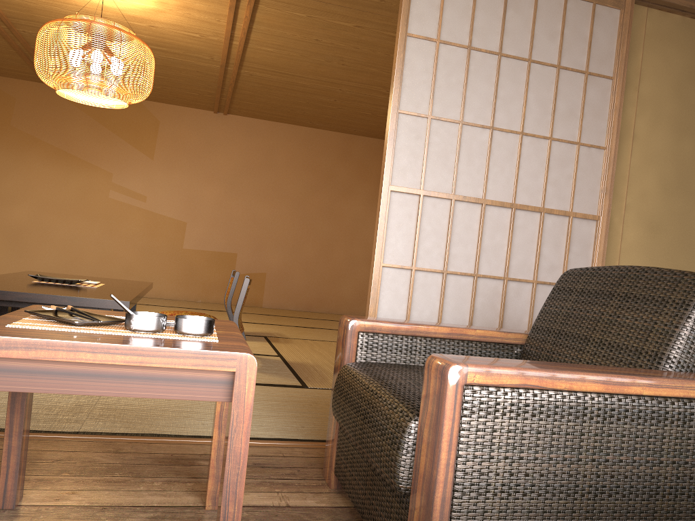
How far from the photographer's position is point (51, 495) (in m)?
1.58

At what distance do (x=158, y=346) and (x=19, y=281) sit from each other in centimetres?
325

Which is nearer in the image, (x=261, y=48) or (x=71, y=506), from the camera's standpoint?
(x=71, y=506)

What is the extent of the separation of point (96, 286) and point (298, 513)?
9.80 feet

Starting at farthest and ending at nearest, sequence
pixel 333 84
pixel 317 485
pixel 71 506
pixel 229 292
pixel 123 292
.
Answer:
pixel 333 84 > pixel 229 292 > pixel 123 292 > pixel 317 485 > pixel 71 506

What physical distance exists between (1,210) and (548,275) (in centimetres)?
663

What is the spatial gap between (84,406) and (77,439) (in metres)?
0.43

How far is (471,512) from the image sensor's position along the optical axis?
1130mm

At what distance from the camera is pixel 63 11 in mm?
4909

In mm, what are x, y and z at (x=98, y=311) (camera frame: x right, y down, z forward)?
(-643, 99, 1550)

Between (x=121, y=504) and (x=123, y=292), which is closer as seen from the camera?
(x=121, y=504)

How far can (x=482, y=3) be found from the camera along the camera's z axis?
3.41 meters

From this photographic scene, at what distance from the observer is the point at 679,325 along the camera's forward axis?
1.42 meters

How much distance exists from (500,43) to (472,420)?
177 centimetres

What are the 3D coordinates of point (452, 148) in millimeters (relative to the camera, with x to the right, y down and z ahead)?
(562, -667, 3226)

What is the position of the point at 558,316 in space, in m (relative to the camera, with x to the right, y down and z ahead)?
(0.65, 0.14, 1.85)

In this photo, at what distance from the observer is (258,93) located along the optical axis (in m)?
6.77

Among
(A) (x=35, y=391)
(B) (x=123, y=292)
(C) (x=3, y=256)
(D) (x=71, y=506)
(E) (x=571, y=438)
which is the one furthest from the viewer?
(C) (x=3, y=256)

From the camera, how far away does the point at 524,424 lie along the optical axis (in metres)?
1.15

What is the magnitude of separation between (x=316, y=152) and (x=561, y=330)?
6.75m

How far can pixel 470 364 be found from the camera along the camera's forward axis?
1.13m

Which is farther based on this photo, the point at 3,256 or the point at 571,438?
the point at 3,256

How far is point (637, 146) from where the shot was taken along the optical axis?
2.61 metres
